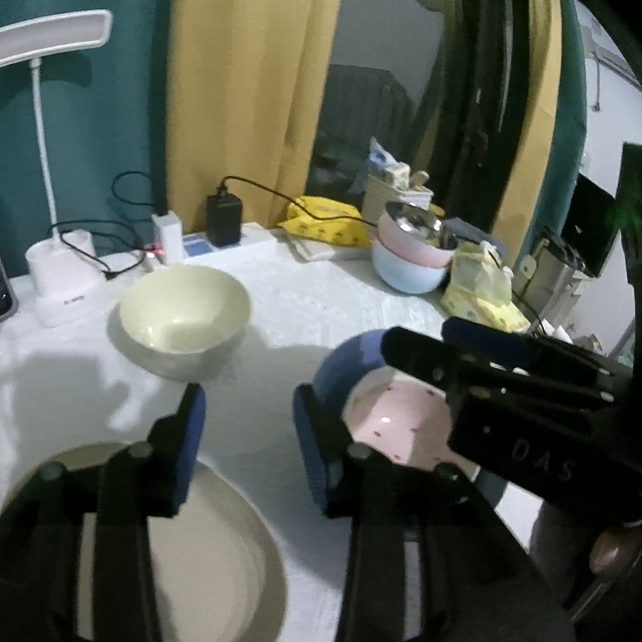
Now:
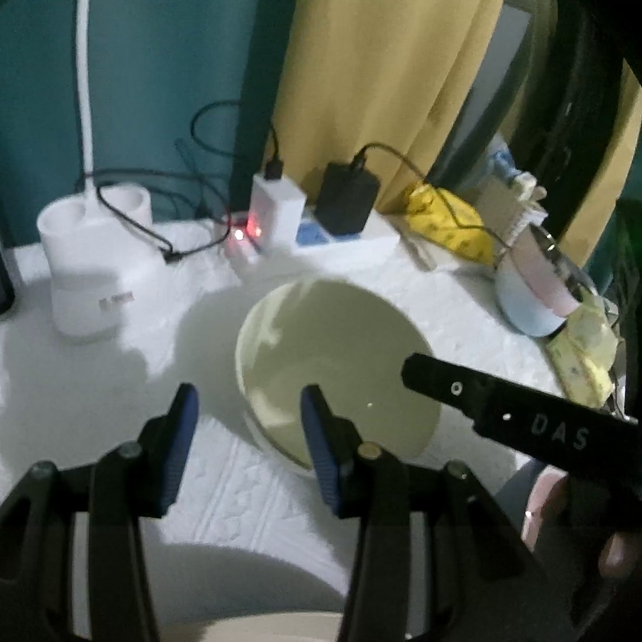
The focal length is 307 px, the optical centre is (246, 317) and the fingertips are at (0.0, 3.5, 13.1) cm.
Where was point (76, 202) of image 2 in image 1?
[48, 243]
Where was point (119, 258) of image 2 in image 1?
[75, 275]
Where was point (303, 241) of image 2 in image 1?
[193, 253]
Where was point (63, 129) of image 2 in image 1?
[37, 198]
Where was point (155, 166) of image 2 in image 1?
[96, 217]
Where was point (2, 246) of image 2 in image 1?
[4, 271]
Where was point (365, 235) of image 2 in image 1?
[244, 243]
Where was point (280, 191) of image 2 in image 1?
[164, 220]
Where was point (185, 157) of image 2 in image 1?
[116, 210]
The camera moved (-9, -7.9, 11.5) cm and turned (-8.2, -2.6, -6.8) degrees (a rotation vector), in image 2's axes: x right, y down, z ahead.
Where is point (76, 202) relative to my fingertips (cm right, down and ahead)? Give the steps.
In image 1: (48, 243)
Lens distortion: too large to triangulate
Depth by eye ≈ 19.3 cm
Right of the camera ≈ -12.8 cm
Down from the camera ≈ -8.6 cm
From the fingertips = (right, down, depth) − fingertips = (-12.8, -8.6, 19.3) − (0.0, 3.5, 13.1) = (-12.8, -12.1, 6.2) cm
Between the fingers? no
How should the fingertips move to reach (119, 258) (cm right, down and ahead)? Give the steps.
In image 1: (75, 275)
Lens distortion: too large to triangulate
Depth by eye ≈ 21.5 cm
Right of the camera ≈ -9.6 cm
Down from the camera ≈ -4.4 cm
From the fingertips = (right, down, depth) − fingertips = (-9.6, -4.4, 21.5) − (0.0, 3.5, 13.1) = (-9.6, -7.9, 8.4) cm
Between the fingers? no
